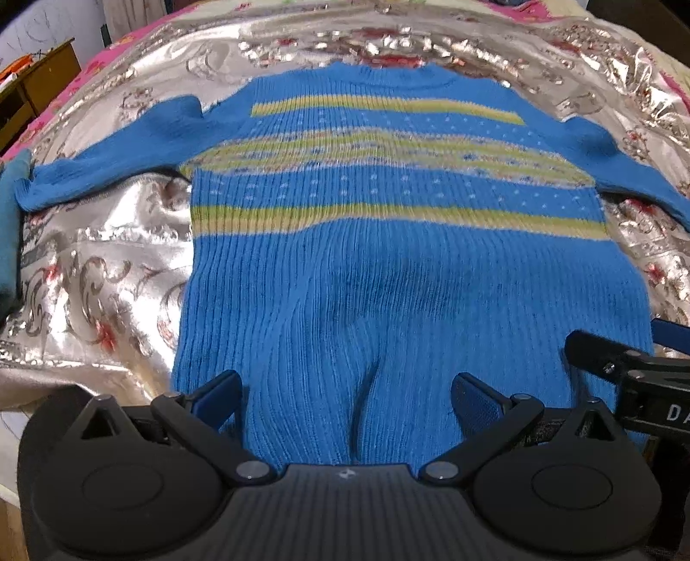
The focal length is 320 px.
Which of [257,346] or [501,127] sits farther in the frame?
[501,127]

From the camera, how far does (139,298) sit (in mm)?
175

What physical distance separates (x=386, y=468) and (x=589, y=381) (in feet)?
0.507

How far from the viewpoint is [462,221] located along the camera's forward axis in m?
0.188

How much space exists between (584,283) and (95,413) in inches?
9.89

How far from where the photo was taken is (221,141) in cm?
23.6

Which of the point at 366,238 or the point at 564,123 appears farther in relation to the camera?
the point at 564,123

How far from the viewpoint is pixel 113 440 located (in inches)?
2.24

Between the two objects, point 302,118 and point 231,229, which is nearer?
point 231,229

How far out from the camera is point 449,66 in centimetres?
34.3

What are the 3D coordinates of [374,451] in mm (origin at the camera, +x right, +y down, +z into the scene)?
(12, 68, 135)

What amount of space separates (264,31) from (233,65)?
16.9 centimetres

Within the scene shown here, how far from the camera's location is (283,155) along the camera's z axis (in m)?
0.232

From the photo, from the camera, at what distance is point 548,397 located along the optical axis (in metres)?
0.140

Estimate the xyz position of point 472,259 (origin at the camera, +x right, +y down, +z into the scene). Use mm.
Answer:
(70, -23, 170)

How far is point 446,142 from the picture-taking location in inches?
9.55

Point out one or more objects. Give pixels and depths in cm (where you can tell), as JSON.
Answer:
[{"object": "cover", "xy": [99, 268], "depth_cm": 18.0}, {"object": "teal cloth", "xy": [11, 225]}]

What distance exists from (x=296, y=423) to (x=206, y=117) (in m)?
0.300
